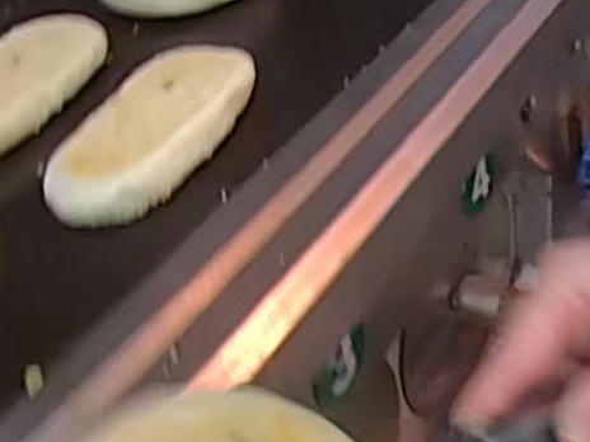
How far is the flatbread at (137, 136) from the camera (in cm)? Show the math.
Endpoints: (242, 48), (65, 225)
Physical size: about 13.5 cm
Size in the image = sqrt((242 - 65)^2 + (225 - 48)^2) = 250 px
Focal length: about 920 px
Distance from the camera = focal length * physical size / size in the image = 920 * 13.5 / 250 = 49.7 cm
